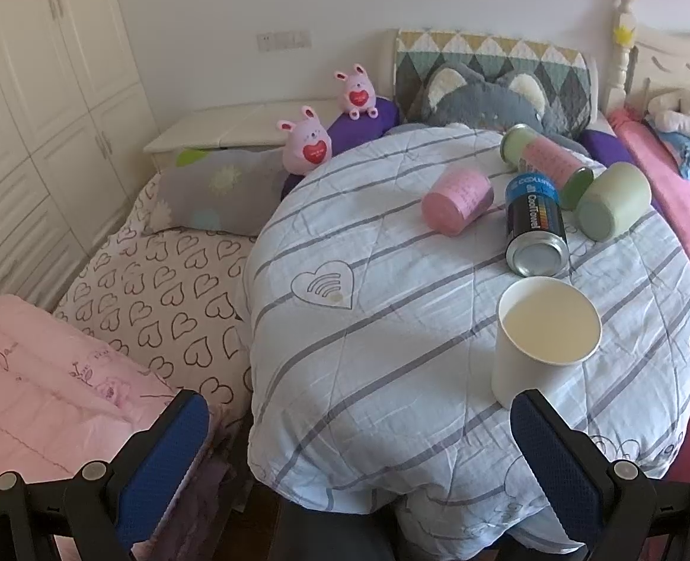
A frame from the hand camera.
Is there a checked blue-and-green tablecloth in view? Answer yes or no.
no
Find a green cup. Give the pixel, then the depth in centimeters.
column 615, row 199, 32.7 cm
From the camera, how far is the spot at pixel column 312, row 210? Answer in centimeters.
around 45.1 cm
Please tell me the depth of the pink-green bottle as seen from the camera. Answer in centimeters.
around 40.1 cm
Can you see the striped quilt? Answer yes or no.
yes
